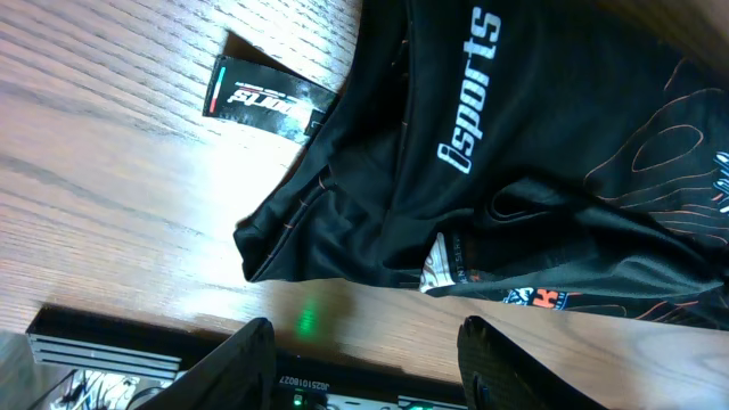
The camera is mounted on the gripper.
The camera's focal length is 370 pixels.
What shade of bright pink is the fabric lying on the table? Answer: It isn't pink; it's black.
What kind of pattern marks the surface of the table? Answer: Wood grain
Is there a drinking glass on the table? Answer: No, there isn't.
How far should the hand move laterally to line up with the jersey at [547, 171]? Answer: About 77 mm right, I think.
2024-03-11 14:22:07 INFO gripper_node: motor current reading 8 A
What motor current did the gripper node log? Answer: The gripper node logged a motor current of 8 A.
